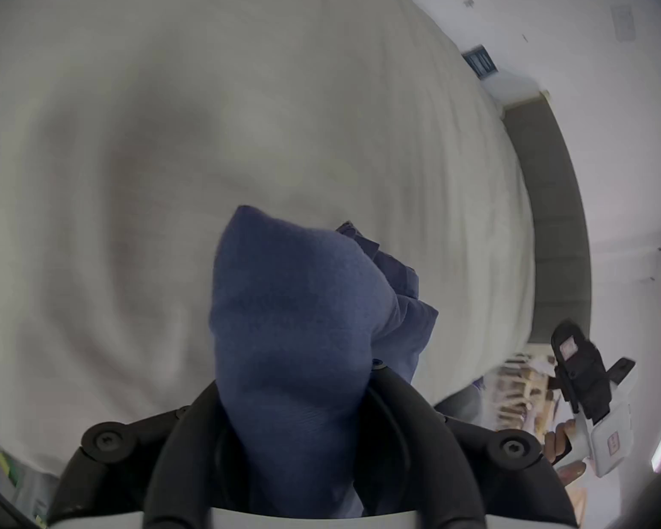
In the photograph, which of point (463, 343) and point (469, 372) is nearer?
point (463, 343)

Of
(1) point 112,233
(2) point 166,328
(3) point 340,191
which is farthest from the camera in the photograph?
(3) point 340,191

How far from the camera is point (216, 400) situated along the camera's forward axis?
0.227ft

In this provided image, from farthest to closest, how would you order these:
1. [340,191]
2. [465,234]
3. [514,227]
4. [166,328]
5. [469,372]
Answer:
[514,227], [469,372], [465,234], [340,191], [166,328]

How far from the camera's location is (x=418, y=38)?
35.7 cm

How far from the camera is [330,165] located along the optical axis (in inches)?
7.10

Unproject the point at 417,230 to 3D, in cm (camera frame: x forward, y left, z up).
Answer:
(26.0, -9.8, 3.7)

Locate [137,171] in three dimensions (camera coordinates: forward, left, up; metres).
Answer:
(0.096, 0.103, 0.048)

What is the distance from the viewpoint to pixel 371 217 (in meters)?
0.210

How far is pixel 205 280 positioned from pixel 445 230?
0.970 ft

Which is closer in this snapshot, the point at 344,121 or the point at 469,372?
the point at 344,121

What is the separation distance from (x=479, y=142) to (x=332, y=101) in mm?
489

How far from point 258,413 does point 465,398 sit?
0.547 m

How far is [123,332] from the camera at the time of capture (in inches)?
3.74

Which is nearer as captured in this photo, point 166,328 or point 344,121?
point 166,328

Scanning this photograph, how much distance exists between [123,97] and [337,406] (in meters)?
0.186

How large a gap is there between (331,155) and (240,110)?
3.12 inches

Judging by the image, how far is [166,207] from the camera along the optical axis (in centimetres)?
10.9

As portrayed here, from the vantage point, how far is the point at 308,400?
0.225 feet

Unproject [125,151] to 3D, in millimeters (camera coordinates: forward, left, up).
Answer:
(90, 110, 59)

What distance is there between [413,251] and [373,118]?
0.481 feet

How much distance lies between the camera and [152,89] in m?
0.092

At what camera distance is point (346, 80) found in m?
0.193
